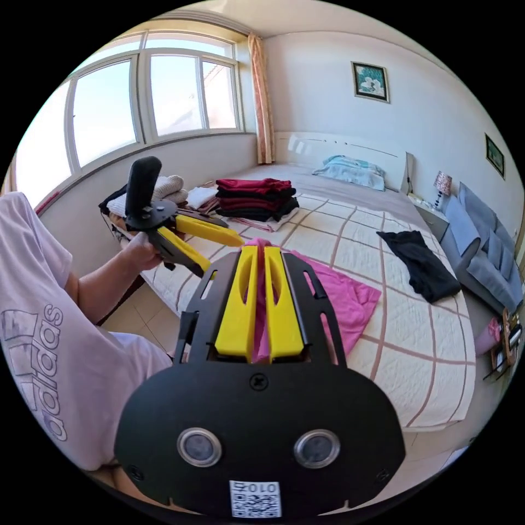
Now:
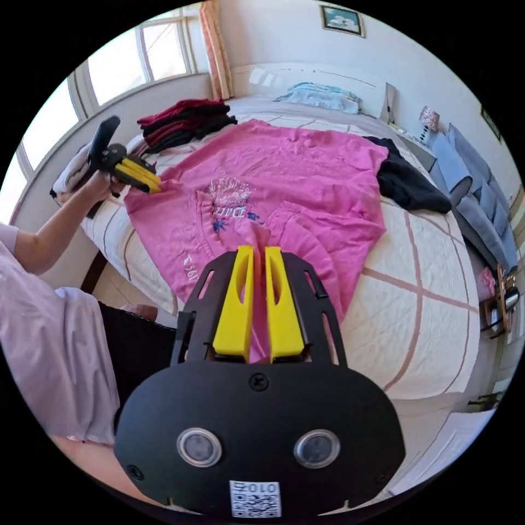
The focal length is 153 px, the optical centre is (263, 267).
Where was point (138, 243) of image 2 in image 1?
hidden
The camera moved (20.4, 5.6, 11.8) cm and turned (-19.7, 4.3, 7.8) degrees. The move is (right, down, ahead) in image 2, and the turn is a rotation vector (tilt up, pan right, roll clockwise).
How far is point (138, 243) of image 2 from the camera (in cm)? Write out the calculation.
Same point in image 1: hidden, so can't triangulate
Depth ≈ 26.9 cm
